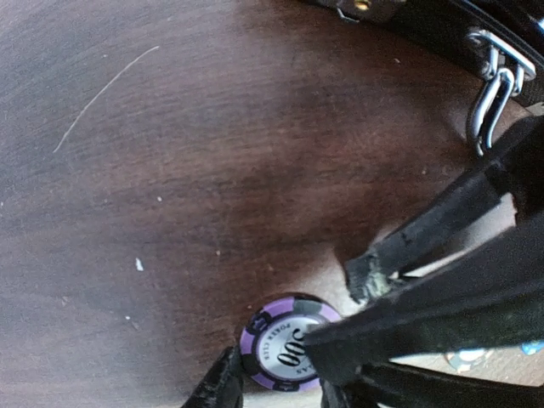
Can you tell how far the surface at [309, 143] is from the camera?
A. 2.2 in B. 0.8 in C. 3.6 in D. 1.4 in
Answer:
C.
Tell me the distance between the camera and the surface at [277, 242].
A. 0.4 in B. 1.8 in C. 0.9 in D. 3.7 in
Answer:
D.
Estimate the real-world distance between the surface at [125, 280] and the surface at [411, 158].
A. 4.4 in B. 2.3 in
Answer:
A.
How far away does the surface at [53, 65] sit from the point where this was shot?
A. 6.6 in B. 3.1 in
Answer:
B.
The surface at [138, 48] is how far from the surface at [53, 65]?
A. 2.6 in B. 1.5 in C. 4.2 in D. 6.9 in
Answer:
B.
